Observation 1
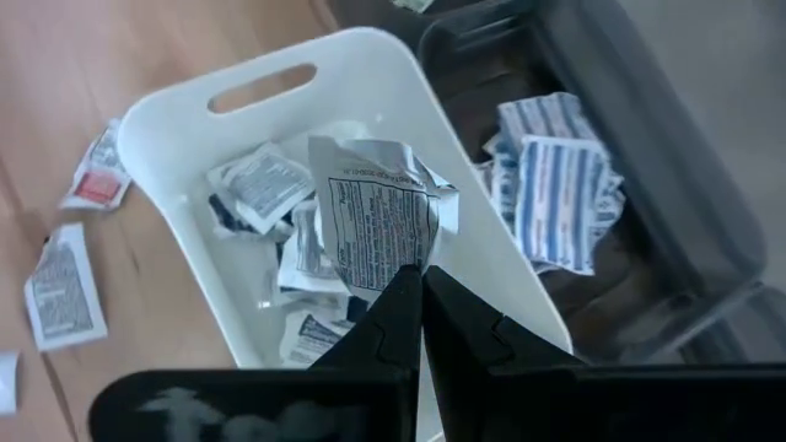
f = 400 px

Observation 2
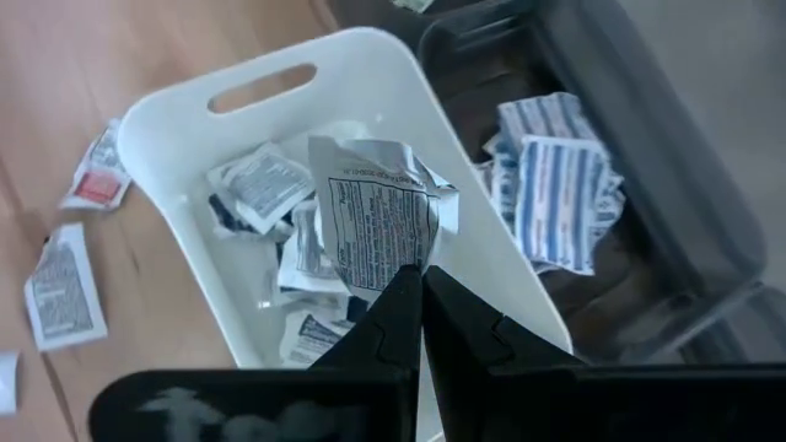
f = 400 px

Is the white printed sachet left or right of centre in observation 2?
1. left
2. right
1
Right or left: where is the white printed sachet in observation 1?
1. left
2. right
1
